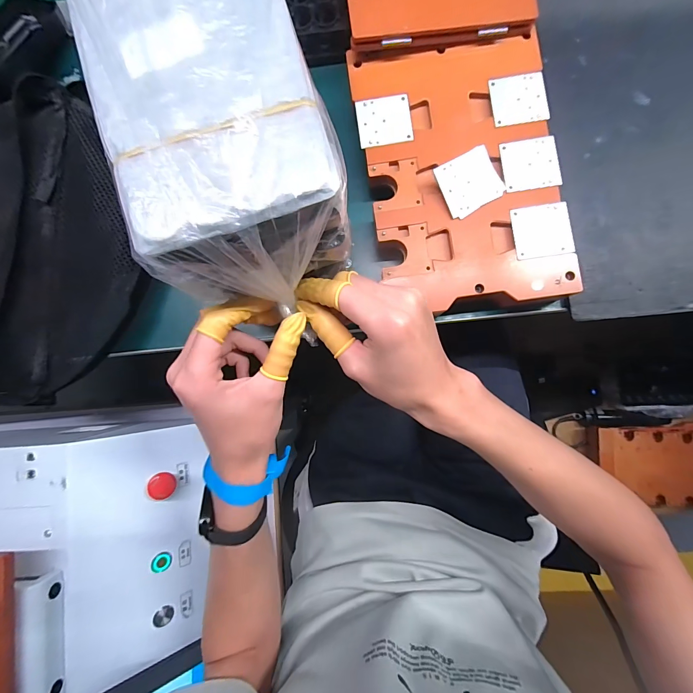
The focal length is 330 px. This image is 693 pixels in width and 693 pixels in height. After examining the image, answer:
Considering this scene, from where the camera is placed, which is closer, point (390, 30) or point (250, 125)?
point (250, 125)

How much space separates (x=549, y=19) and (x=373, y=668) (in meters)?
0.602

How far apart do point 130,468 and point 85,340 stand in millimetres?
162

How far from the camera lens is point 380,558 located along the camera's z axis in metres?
0.387

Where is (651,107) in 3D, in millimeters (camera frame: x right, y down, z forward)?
(287, -225, 315)

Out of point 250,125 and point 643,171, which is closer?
point 250,125

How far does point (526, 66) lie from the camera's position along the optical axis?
0.969 ft

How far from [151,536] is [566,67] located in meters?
0.661

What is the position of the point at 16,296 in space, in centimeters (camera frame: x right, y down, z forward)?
(-30.8, -4.7, 31.2)

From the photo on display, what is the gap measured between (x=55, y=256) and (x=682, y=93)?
24.25 inches

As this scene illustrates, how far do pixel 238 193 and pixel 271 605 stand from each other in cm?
36.8

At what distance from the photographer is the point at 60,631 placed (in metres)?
0.330

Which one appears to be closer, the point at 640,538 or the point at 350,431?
the point at 640,538

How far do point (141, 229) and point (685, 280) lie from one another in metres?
0.428

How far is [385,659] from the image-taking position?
271mm

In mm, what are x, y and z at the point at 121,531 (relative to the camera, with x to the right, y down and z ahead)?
(-251, 206, 374)

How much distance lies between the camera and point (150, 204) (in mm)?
156

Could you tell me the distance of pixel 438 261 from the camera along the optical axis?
11.45 inches

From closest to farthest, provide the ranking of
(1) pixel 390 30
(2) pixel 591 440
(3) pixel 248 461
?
1. (3) pixel 248 461
2. (1) pixel 390 30
3. (2) pixel 591 440

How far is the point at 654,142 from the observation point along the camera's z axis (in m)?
0.311

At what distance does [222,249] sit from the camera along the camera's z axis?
0.169m

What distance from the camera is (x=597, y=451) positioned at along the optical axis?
2.451 feet

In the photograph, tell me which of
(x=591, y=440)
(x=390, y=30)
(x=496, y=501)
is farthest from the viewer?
(x=591, y=440)
